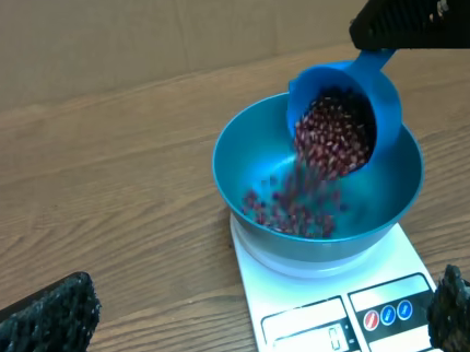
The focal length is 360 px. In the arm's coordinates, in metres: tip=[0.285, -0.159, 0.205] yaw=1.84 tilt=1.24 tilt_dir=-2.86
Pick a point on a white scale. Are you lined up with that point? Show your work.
White scale: pixel (336, 320)
Spot straight below the gripper: below the image
Offset right in the image ≈ 0.047 m
Offset up in the image ≈ 0.068 m
Image right, in the arm's axes = (cos(yaw), sin(yaw)) = (cos(1.84), sin(1.84)) = (-0.266, 0.964)
Image up, in the arm's axes = (-sin(yaw), cos(yaw)) = (-0.964, -0.266)
Move = offset right × image right + offset up × image up = 0.047 × (-0.266, 0.964) + 0.068 × (-0.964, -0.266) = (-0.078, 0.027) m
Target = tip + move = (0.285, -0.159) + (-0.078, 0.027) = (0.207, -0.132) m
Distance to move = √((-0.078)² + 0.027²) = 0.083 m
Lined up (within 0.02 m)? 0.083 ≥ 0.02, so no
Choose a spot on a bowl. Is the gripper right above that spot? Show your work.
Bowl: pixel (254, 151)
Spot straight below the gripper: below the image
Offset right in the image ≈ -0.021 m
Offset up in the image ≈ 0.215 m
Image right, in the arm's axes = (cos(yaw), sin(yaw)) = (cos(1.84), sin(1.84)) = (-0.266, 0.964)
Image up, in the arm's axes = (-sin(yaw), cos(yaw)) = (-0.964, -0.266)
Move = offset right × image right + offset up × image up = -0.021 × (-0.266, 0.964) + 0.215 × (-0.964, -0.266) = (-0.202, -0.077) m
Target = tip + move = (0.285, -0.159) + (-0.202, -0.077) = (0.083, -0.236) m
Distance to move = √((-0.202)² + (-0.077)²) = 0.216 m
Lined up (within 0.02 m)? 0.216 ≥ 0.02, so no
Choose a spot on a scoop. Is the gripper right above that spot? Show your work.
Scoop: pixel (389, 102)
Spot straight below the gripper: below the image
Offset right in the image ≈ 0.082 m
Offset up in the image ≈ 0.166 m
Image right, in the arm's axes = (cos(yaw), sin(yaw)) = (cos(1.84), sin(1.84)) = (-0.266, 0.964)
Image up, in the arm's axes = (-sin(yaw), cos(yaw)) = (-0.964, -0.266)
Move = offset right × image right + offset up × image up = 0.082 × (-0.266, 0.964) + 0.166 × (-0.964, -0.266) = (-0.182, 0.035) m
Target = tip + move = (0.285, -0.159) + (-0.182, 0.035) = (0.103, -0.124) m
Distance to move = √((-0.182)² + 0.035²) = 0.185 m
Lined up (within 0.02 m)? 0.185 ≥ 0.02, so no
